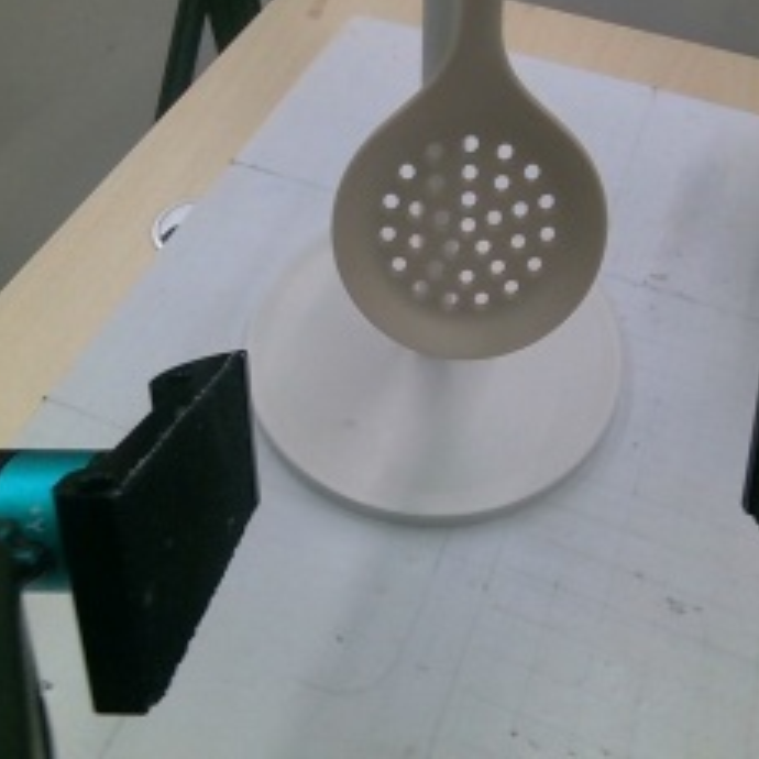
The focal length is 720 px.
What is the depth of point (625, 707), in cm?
30.8
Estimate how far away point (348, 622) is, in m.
0.324
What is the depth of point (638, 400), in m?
0.394
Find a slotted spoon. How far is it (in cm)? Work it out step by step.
Pixel: (470, 232)
Endpoints: (388, 120), (605, 240)
Size in pixels = √((605 − 388)² + (240 − 120)²) = 248 px
Physical size ≈ 8.9 cm
Distance from the camera = focal length × physical size / size in pixels = 720 × 8.9 / 248 = 25.8 cm
